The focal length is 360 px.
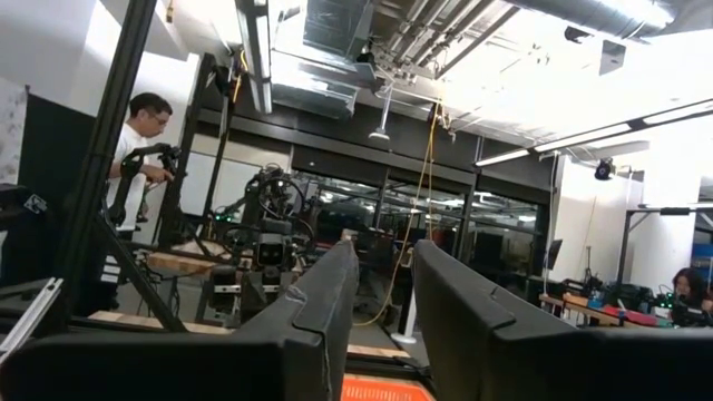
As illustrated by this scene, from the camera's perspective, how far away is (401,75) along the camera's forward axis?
12.296ft

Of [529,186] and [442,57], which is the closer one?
[442,57]

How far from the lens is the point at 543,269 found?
15.062 ft

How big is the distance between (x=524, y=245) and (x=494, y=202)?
0.701m

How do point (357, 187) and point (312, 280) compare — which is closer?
point (312, 280)

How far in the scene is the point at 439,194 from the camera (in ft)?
15.601

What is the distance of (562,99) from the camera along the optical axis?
369.2 centimetres

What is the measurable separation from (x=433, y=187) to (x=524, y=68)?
1839mm

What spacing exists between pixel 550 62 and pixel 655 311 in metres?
2.285

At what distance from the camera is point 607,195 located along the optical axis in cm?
440.0

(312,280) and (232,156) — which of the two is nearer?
(312,280)

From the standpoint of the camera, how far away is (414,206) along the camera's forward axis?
15.339 feet

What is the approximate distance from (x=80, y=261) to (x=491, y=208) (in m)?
4.768

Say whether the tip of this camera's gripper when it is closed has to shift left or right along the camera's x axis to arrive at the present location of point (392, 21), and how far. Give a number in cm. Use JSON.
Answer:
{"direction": "right", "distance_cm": 31.7}

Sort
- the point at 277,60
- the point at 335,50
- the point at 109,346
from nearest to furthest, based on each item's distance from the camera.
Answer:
1. the point at 109,346
2. the point at 335,50
3. the point at 277,60

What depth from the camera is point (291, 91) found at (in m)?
4.167

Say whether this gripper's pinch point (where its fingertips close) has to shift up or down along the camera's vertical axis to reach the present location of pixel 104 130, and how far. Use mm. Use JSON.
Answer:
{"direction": "up", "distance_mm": 137}

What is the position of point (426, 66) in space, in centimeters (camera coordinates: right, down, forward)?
(71.5, -131.2, 363.9)

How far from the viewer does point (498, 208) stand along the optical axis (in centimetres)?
483.7

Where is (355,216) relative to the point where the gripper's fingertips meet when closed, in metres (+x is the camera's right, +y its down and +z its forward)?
(0.004, 0.221, 4.409)

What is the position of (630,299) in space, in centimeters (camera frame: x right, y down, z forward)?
(248.9, 92.2, 325.5)

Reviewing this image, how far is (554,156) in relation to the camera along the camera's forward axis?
4843 millimetres

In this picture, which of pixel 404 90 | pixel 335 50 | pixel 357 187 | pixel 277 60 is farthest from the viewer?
pixel 357 187

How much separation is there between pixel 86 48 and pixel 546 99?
4.166 m

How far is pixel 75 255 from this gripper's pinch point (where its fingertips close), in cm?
76.1

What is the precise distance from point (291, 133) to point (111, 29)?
6.705 feet

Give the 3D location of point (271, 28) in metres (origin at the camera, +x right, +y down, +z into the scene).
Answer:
(-0.719, -1.454, 3.120)
